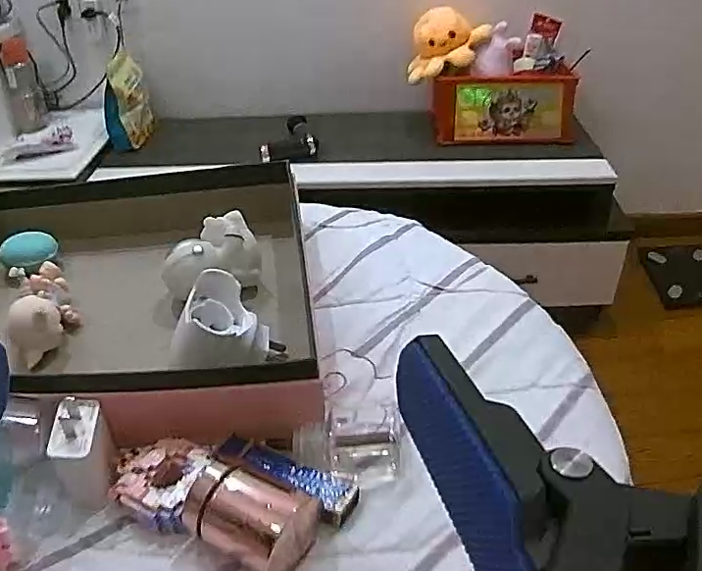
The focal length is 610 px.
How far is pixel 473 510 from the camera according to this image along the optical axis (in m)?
0.091

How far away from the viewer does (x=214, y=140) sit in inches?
54.11

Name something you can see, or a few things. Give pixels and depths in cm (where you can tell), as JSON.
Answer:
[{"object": "low black cabinet", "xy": [375, 136], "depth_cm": 135.4}, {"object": "white charger", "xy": [77, 444], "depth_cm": 26.8}, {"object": "pink block toy", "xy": [157, 479], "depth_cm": 28.7}, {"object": "clear box", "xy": [362, 441]}, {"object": "rose-gold cylinder", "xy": [261, 519], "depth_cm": 24.8}]

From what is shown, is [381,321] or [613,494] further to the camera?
[381,321]

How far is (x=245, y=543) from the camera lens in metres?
0.248

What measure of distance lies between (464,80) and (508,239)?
34.2 centimetres

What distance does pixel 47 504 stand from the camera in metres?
0.278

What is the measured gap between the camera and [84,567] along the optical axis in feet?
0.836

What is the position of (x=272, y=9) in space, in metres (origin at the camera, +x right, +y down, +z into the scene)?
(-0.170, -0.654, 1.329)

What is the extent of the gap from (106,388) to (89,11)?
4.461 ft

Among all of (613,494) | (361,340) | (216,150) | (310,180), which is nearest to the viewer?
(613,494)

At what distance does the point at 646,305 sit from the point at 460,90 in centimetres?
73.8

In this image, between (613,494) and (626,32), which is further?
(626,32)

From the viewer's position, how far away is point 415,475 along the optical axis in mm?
307

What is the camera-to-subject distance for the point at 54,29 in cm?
133.5

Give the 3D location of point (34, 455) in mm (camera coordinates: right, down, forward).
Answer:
(-147, 89, 259)

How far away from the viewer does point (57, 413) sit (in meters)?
0.282

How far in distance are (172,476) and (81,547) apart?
0.061 metres
